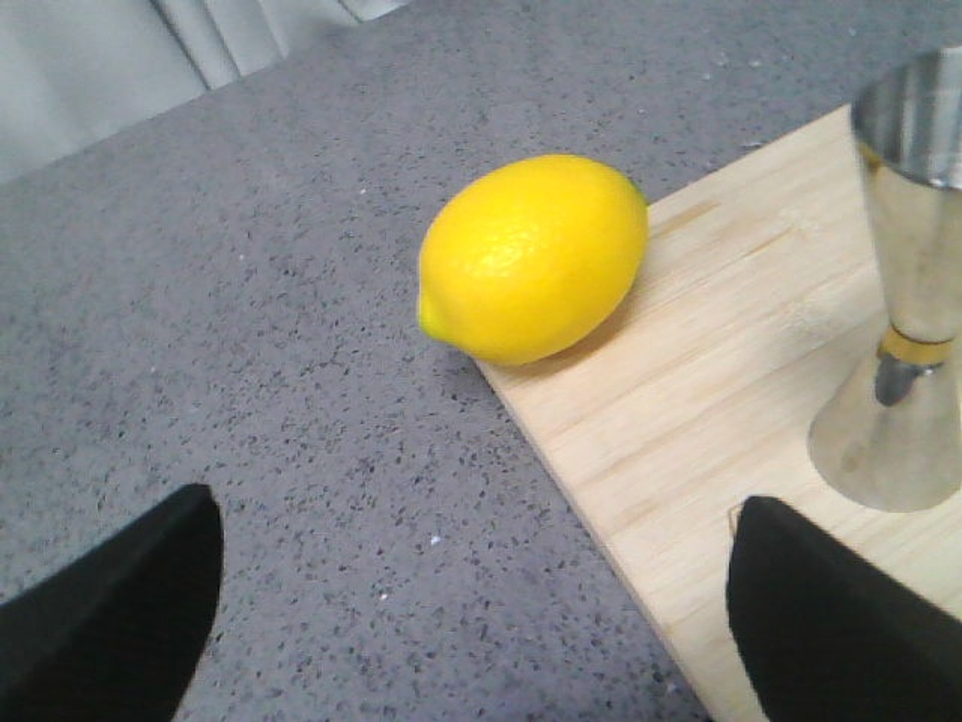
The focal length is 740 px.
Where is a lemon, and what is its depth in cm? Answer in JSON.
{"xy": [532, 254], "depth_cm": 22.7}
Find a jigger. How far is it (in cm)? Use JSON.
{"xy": [883, 442], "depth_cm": 19.8}
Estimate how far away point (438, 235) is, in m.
0.242
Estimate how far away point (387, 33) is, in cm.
52.8
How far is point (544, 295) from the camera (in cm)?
22.8
